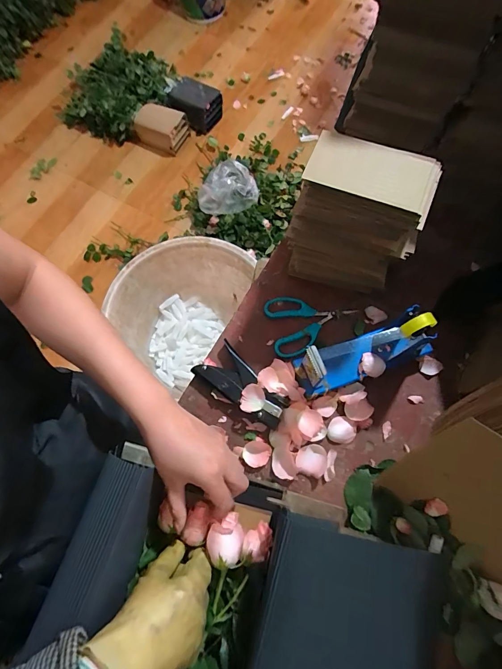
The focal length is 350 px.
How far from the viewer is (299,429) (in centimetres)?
51.7

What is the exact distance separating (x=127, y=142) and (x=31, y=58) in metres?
0.886

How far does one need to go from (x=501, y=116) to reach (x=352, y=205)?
301mm

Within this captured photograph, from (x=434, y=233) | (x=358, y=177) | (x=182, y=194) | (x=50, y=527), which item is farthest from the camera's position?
(x=182, y=194)

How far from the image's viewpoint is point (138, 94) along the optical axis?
5.720ft

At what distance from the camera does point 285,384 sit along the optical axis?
537 millimetres

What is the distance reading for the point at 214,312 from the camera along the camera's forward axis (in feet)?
4.655

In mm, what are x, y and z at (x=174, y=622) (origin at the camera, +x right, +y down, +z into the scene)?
(-70, 262, 320)

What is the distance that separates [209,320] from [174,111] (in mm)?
1094

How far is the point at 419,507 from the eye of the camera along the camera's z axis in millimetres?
462

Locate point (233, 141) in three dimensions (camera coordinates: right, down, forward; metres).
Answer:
(-0.094, -1.049, 1.918)

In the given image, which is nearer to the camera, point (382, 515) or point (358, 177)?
point (358, 177)

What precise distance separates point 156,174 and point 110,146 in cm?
28.8

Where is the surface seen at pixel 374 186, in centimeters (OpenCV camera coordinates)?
(14.3, -17.2, 40.9)

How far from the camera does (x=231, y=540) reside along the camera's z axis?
381mm

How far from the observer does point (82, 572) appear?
1.137 ft

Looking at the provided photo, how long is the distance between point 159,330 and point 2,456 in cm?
120.4

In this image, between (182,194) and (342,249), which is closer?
(342,249)

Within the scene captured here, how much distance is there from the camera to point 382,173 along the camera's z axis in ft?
1.354

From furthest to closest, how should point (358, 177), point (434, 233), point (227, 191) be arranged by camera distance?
1. point (227, 191)
2. point (434, 233)
3. point (358, 177)

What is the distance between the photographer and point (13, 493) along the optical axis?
267 millimetres

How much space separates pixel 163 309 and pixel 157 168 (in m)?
0.838
